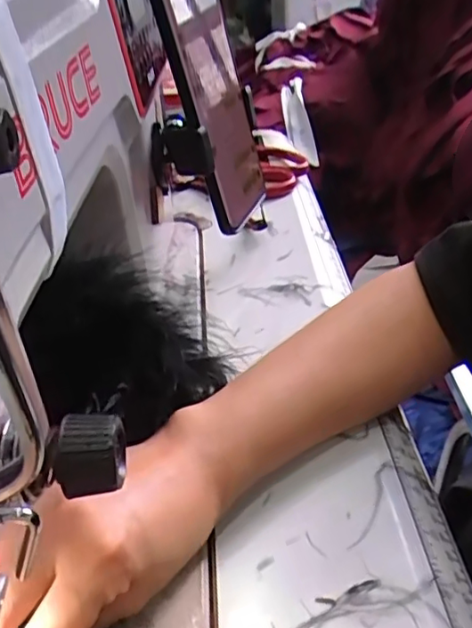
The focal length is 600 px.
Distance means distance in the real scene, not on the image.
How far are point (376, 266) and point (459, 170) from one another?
0.37 meters

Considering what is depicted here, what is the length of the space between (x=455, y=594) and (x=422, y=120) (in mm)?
1626

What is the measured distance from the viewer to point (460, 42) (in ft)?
4.84

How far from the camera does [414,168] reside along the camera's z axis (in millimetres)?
1483

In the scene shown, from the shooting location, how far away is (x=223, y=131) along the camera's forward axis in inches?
15.21

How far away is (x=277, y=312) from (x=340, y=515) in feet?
0.55

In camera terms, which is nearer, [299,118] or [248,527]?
[248,527]

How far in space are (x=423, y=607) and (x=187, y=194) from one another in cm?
41.9

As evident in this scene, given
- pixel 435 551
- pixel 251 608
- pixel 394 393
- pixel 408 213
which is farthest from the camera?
pixel 408 213

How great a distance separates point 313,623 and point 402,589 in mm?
40

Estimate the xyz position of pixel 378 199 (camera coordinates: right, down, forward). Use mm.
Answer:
(413, -333, 1749)

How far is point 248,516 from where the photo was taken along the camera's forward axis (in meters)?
0.28

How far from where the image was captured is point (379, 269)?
173.7 cm

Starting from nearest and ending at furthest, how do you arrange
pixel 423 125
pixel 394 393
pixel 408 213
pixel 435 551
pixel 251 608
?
pixel 251 608 → pixel 435 551 → pixel 394 393 → pixel 408 213 → pixel 423 125

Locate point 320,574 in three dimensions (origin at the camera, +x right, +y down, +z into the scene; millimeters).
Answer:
(36, 113, 259)

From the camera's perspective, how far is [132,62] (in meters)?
0.32

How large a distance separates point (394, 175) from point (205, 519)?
157.2 centimetres

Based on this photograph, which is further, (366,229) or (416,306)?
(366,229)

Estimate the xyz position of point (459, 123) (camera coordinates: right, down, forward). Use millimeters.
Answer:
(533, -456, 1443)

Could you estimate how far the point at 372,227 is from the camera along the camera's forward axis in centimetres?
175.1

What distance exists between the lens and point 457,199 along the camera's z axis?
4.962 ft

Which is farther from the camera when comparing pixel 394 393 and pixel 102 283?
pixel 394 393

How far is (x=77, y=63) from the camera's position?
0.23 m
